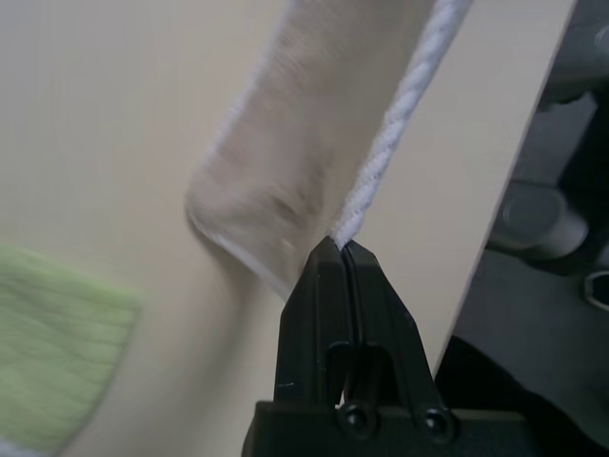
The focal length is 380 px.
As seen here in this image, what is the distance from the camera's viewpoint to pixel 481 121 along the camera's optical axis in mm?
295

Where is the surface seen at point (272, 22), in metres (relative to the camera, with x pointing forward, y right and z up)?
(0.290, -0.025, 0.162)

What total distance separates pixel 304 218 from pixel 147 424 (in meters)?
0.199

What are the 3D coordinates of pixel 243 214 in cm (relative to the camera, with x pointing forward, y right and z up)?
(28.6, -4.7, 1.2)

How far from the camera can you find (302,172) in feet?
0.958

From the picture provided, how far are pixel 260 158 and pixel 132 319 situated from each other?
15.0cm

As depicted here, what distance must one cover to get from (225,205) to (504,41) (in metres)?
0.255

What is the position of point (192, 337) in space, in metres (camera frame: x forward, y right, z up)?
(0.290, -0.087, -0.083)

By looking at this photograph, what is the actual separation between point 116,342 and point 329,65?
255 millimetres

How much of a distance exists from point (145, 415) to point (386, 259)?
0.723 ft

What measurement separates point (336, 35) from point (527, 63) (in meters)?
0.154

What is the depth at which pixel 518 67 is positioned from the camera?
0.970 ft

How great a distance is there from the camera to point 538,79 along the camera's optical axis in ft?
0.969

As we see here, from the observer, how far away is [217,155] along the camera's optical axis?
0.286 m

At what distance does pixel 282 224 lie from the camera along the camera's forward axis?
29.1 centimetres

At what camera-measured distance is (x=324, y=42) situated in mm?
285

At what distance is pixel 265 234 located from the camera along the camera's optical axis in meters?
0.287

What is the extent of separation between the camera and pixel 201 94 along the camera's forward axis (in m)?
0.292
